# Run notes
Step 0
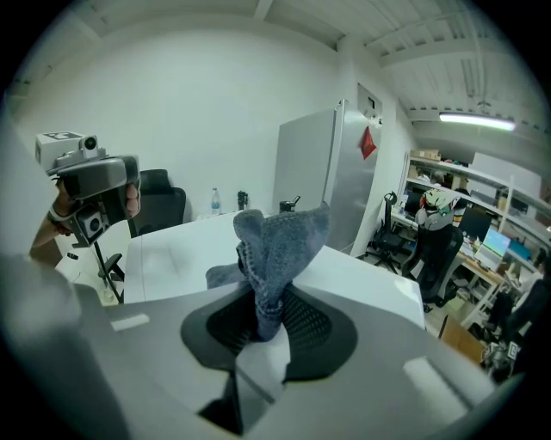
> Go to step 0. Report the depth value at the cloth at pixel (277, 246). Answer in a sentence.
Its depth is about 3.5 in.
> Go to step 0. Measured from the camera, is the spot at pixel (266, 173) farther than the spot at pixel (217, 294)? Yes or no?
Yes
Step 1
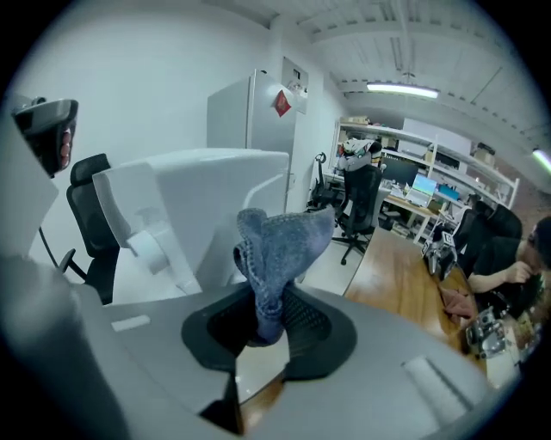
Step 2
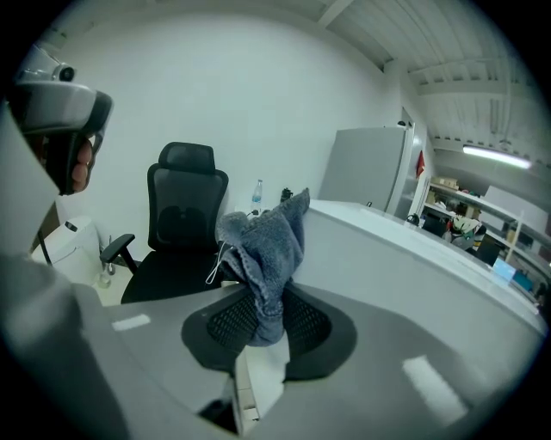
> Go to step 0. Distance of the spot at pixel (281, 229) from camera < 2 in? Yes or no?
No
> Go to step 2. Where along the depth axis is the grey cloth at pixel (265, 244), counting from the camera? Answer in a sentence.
The grey cloth at pixel (265, 244) sits about 3.7 in away.
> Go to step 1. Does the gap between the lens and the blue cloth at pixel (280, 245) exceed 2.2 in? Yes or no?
Yes
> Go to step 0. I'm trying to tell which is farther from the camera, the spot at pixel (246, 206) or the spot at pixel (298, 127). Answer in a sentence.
It would be the spot at pixel (246, 206).
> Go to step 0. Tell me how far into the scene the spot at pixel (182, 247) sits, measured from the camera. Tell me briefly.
Roughly 7.8 in from the viewpoint.
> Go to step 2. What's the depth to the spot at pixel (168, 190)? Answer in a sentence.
It's 26.2 in away.
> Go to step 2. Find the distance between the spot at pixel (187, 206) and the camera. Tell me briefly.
Estimated at 28.5 in.
